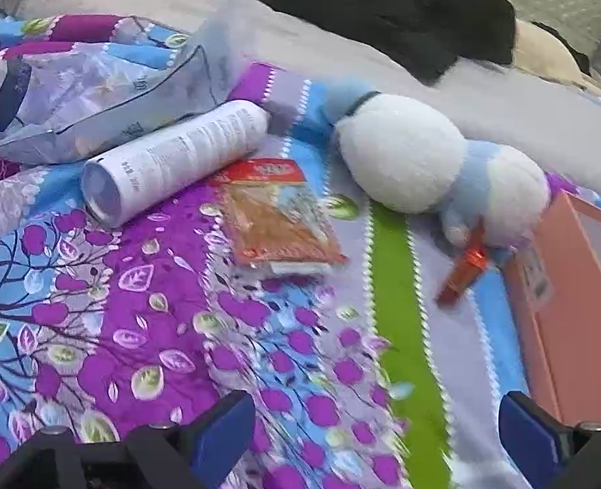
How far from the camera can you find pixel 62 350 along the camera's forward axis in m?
0.276

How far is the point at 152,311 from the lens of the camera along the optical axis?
0.328 meters

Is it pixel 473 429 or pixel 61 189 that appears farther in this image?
pixel 61 189

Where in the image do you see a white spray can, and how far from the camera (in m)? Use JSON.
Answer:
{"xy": [176, 161], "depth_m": 0.406}

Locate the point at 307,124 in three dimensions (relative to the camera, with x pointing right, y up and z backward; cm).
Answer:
(0.5, 13.6, -55.1)

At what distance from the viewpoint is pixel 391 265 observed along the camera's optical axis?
0.450m

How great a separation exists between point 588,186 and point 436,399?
1.749 feet

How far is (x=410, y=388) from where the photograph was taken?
1.148 feet

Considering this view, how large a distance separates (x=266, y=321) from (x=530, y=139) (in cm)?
52.2

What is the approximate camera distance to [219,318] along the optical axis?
13.44 inches

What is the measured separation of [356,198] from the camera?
51.2 cm

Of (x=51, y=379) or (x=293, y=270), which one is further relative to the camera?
(x=293, y=270)

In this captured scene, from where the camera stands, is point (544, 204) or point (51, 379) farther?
point (544, 204)

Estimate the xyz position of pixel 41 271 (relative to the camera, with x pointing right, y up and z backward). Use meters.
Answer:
(-0.185, -0.015, -0.317)

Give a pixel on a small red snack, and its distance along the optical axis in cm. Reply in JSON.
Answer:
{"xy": [465, 270], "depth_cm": 41.8}

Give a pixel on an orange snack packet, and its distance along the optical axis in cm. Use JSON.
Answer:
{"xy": [281, 221], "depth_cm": 43.3}

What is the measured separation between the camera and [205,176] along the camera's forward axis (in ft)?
1.546

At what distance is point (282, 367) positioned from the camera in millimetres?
334

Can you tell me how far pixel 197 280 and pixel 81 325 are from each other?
9.8cm

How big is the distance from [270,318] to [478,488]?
197 millimetres

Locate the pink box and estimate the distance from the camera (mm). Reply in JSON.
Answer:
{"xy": [590, 346], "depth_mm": 324}

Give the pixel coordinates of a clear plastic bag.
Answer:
(103,95)
